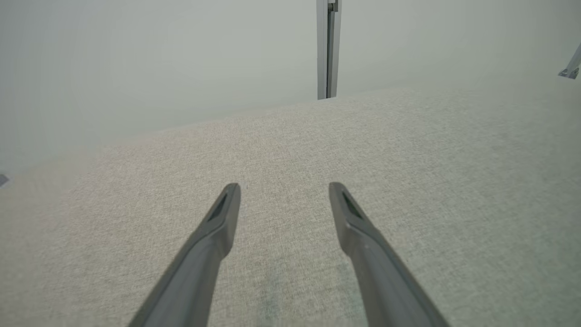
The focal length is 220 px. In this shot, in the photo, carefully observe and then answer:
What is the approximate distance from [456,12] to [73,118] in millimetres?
1099

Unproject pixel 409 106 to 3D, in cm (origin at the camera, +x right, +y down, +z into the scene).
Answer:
(16.9, -9.4, 31.4)

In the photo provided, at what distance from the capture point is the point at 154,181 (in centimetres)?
23.7

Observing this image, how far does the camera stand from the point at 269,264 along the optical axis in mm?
152

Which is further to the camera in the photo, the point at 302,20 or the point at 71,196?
the point at 302,20

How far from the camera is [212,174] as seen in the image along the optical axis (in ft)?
0.771

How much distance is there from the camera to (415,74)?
70.7 centimetres

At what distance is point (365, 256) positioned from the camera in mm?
69

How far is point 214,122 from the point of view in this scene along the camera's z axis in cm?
37.3

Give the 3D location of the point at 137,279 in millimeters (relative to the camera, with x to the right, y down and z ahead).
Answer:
(-108, 75, 153)

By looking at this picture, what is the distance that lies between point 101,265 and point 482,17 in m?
1.023

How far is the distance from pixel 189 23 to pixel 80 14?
0.221 m

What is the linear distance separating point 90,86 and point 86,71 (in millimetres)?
34

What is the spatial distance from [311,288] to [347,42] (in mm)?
663

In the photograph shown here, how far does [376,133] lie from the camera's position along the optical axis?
0.859 ft

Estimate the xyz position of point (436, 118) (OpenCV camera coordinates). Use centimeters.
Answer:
(18.4, -6.8, 27.6)

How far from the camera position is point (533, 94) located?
0.338 meters

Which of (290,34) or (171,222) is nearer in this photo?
(171,222)

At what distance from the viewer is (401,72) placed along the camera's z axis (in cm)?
69.6

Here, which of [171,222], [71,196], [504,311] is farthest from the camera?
[71,196]

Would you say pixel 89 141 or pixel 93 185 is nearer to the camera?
pixel 93 185

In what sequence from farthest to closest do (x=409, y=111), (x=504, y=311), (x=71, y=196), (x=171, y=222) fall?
1. (x=409, y=111)
2. (x=71, y=196)
3. (x=171, y=222)
4. (x=504, y=311)

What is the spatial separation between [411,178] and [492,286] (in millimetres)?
96
